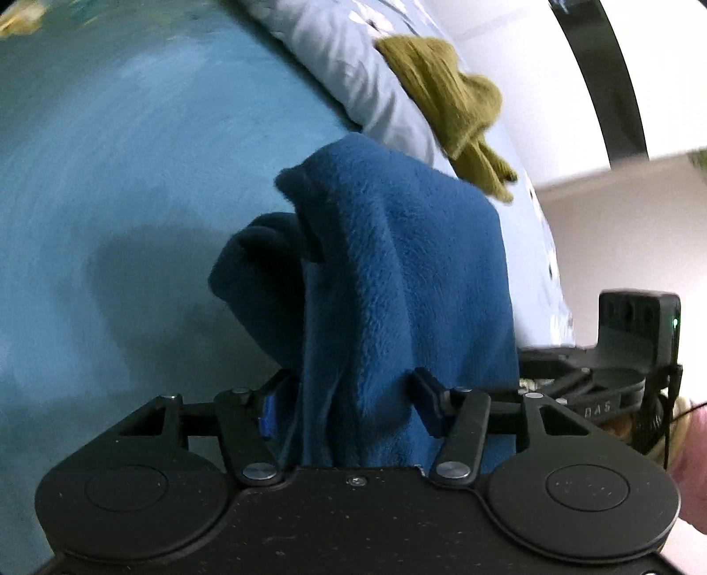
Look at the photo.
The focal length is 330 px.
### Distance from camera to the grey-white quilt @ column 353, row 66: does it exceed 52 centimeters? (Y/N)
N.

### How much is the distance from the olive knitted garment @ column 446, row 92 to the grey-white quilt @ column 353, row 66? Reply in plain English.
Straight line: 12.7 centimeters.

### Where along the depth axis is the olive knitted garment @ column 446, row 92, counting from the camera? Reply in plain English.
35.4 centimeters, roughly.

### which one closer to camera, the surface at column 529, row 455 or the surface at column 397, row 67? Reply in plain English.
The surface at column 529, row 455, I think.

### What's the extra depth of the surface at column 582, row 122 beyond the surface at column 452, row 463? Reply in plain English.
Around 125.4 centimeters deeper.

